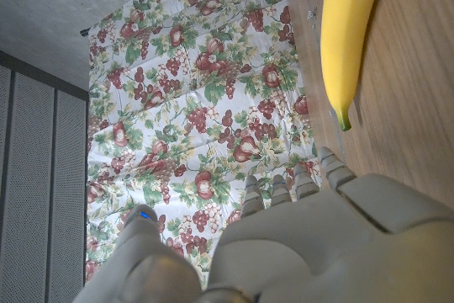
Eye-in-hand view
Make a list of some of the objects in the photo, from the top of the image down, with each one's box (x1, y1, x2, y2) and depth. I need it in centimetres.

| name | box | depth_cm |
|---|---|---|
| floral fruit-print cloth | [86, 0, 321, 285] | 69.6 |
| yellow banana | [320, 0, 374, 131] | 16.0 |

